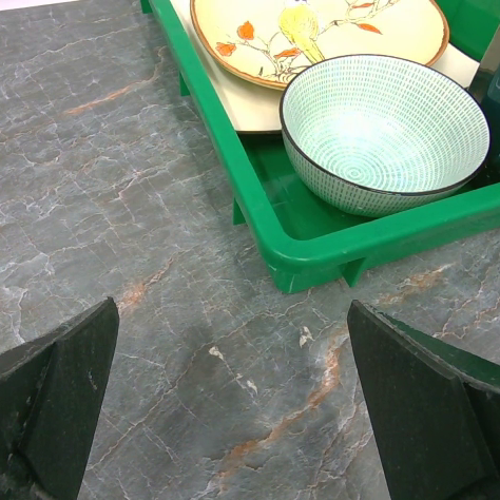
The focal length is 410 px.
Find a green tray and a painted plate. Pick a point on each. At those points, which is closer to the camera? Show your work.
Green tray: pixel (311, 245), depth ≈ 17.5 cm
Painted plate: pixel (265, 41), depth ≈ 32.3 cm
Comparison: 17.5 < 32.3
Closer: green tray
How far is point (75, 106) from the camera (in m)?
0.314
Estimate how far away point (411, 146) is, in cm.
24.6
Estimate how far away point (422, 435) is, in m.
0.094
